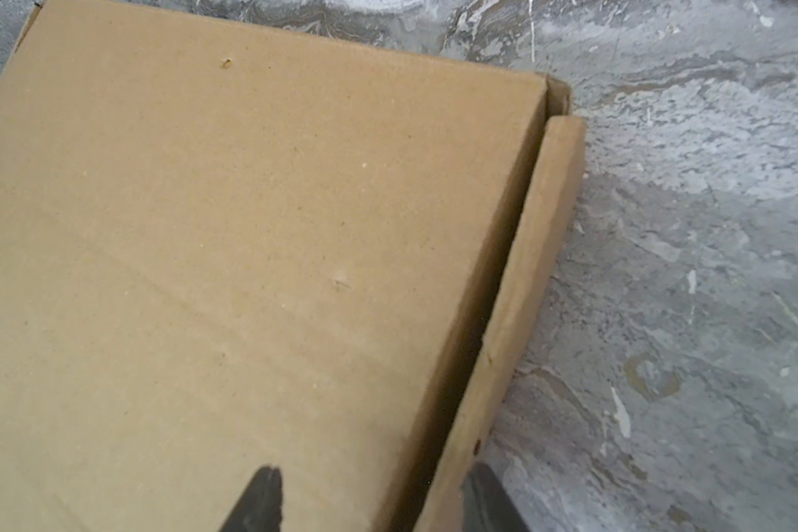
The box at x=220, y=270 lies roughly 8.7 cm from the fingertips.
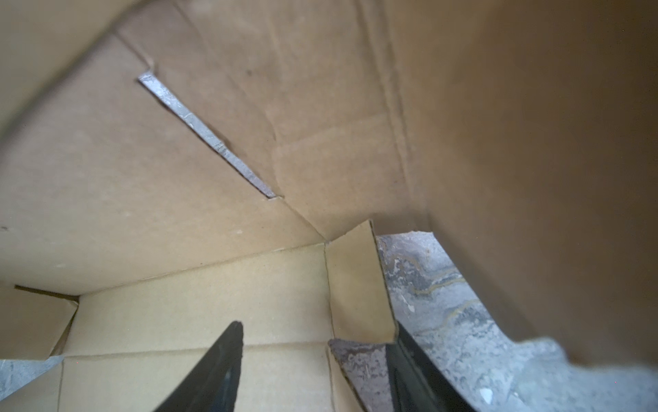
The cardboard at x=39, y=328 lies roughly 26.8 cm from the fingertips.
